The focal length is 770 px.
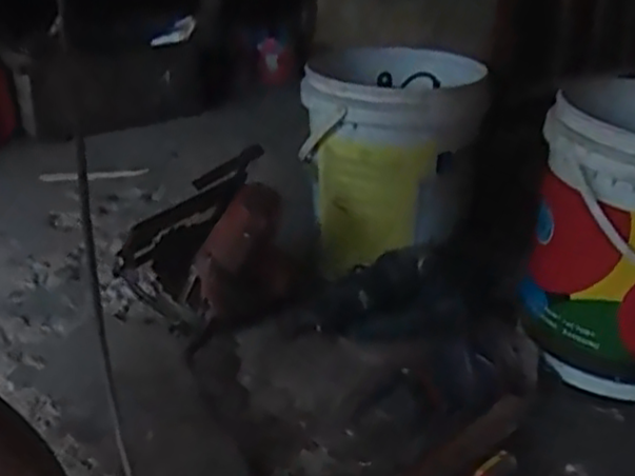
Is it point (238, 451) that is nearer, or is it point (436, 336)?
point (238, 451)

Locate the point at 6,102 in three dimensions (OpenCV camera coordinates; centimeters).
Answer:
(-76.7, -33.4, 195.3)

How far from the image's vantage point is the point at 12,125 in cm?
195.3

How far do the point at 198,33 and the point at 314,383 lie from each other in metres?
1.374

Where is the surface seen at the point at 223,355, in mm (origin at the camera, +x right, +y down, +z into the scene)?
(-141, 178, 1167)

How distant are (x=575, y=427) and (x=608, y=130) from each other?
0.380 meters

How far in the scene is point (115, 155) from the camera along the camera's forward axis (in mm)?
1887

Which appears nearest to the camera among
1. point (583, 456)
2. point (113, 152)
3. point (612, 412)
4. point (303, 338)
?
point (583, 456)

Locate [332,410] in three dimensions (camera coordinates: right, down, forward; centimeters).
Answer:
(1.9, 22.8, 101.3)

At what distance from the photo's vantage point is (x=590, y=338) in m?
1.010

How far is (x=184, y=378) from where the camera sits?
3.374 ft

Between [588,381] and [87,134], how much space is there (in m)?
1.392

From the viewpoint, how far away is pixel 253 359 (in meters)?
1.148

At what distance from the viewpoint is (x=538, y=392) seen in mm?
1034

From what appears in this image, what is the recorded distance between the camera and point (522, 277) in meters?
1.099

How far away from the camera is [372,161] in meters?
1.207

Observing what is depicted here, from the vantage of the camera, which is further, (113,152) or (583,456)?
(113,152)

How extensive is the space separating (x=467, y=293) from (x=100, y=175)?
3.306 feet

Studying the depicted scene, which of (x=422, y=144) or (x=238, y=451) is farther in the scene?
(x=422, y=144)

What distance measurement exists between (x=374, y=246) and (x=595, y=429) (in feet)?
1.470

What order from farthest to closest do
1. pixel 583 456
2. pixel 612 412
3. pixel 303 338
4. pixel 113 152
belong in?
pixel 113 152 > pixel 303 338 > pixel 612 412 > pixel 583 456

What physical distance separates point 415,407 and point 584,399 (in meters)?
0.248

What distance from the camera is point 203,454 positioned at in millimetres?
953
